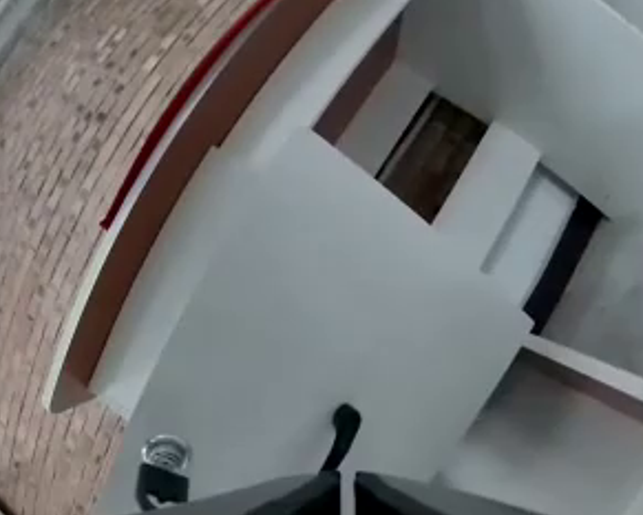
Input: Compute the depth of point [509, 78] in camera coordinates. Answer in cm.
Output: 61.6 centimetres.
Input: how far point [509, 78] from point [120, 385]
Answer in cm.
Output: 86.2 centimetres.
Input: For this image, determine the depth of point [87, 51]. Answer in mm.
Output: 1097 millimetres.
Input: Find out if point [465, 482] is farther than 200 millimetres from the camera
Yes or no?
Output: Yes.
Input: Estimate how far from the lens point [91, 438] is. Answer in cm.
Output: 92.1 centimetres.
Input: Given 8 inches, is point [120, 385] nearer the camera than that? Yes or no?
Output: No.
